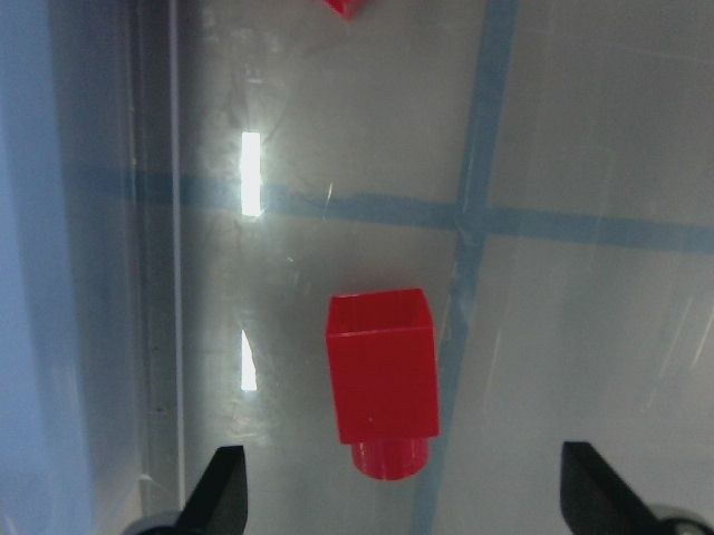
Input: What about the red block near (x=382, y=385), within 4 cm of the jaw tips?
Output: yes
